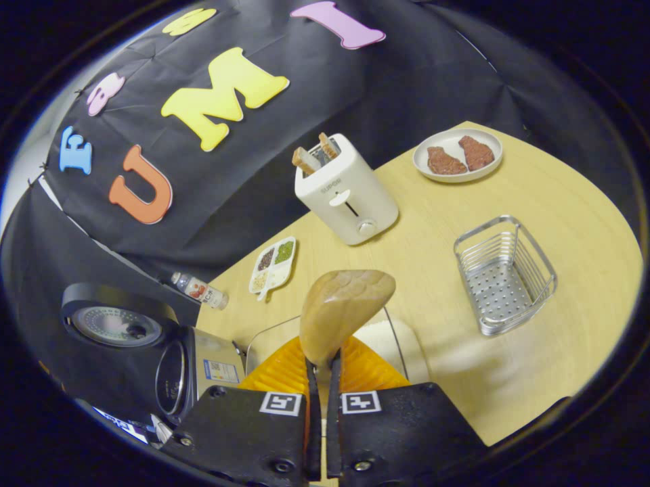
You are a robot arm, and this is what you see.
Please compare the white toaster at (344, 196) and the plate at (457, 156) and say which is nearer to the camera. white toaster
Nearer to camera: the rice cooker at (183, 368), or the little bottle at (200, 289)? rice cooker
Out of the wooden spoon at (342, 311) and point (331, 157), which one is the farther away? point (331, 157)
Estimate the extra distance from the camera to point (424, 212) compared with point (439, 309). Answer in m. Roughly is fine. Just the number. 0.13
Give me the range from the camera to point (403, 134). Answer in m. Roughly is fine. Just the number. 0.62
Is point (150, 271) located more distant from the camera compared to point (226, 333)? yes
